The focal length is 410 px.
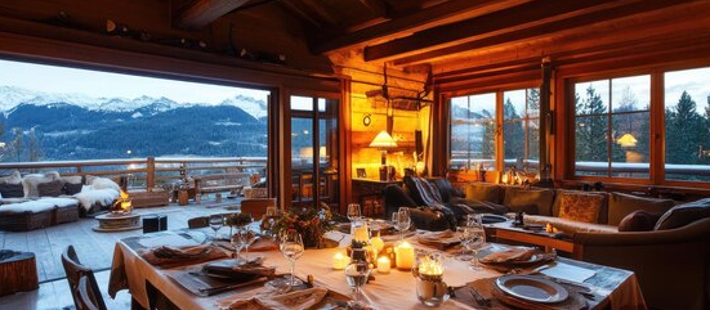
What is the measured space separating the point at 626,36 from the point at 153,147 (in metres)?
10.4

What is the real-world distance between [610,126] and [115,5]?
20.2ft

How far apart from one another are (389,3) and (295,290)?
3830 millimetres

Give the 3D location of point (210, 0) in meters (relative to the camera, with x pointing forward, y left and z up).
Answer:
(3.44, 1.24, 1.32)

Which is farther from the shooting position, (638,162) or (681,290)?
(638,162)

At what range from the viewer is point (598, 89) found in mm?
5783

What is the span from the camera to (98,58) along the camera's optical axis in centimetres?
369

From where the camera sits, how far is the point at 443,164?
7.39 metres

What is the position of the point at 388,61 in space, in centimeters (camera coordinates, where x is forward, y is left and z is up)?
(632, -51, 145)

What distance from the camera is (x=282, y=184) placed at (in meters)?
5.12

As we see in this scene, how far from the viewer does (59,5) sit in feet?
11.6

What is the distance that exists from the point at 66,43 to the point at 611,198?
19.0 feet

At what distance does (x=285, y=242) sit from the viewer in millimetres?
1521

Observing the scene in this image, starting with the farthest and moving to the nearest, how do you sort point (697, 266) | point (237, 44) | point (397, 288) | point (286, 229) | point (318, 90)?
point (318, 90), point (237, 44), point (697, 266), point (286, 229), point (397, 288)

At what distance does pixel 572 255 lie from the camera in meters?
3.54

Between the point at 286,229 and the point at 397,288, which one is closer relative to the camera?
the point at 397,288

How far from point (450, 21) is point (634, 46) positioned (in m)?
2.67

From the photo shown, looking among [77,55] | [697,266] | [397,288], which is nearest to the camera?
[397,288]

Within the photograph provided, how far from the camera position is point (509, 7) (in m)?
4.14

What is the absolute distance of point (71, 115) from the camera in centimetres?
1032

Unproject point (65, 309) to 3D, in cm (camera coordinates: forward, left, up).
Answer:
(303, 225, -120)

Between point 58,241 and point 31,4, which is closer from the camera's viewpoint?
point 31,4

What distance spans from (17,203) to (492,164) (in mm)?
7604
